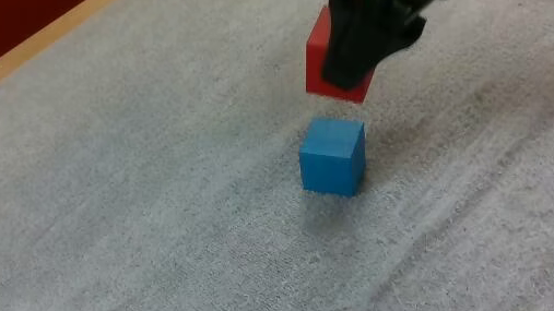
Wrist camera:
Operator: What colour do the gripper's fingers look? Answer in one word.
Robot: Black
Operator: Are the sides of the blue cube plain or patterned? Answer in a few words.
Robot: plain, solid colour
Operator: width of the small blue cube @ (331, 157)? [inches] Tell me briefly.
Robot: The small blue cube @ (331, 157) measures 2.0 in across.
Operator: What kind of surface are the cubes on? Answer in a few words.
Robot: a grey, fabric-like surface
